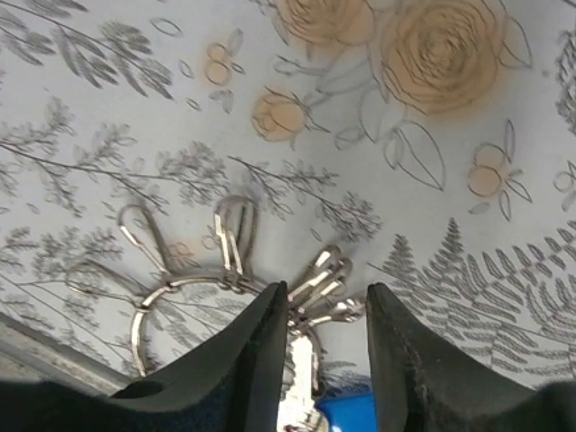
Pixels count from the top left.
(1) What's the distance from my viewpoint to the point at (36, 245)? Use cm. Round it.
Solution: Close to 23 cm.
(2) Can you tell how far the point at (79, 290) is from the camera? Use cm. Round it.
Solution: Somewhere near 23 cm.
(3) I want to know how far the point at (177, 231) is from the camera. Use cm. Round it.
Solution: Depth: 21 cm.
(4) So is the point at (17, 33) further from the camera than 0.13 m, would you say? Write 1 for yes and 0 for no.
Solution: 1
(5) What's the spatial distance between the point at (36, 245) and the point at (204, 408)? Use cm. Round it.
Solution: roughly 19 cm
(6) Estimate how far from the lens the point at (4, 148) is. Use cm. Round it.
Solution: 22 cm or so.
